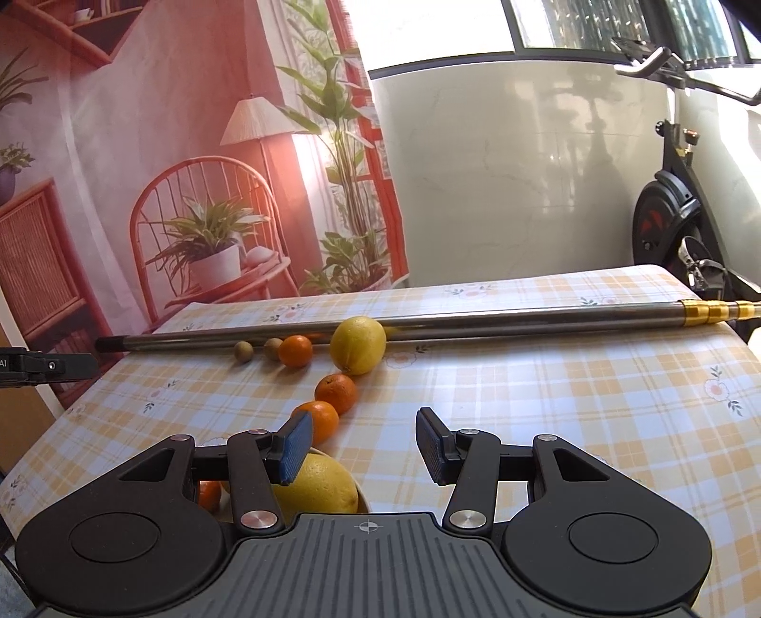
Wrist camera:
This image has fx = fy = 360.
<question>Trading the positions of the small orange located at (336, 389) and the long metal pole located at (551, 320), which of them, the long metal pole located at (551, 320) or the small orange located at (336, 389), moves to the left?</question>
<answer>The long metal pole.</answer>
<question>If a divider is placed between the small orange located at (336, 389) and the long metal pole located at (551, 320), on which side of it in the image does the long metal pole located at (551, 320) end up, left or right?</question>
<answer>Right.</answer>
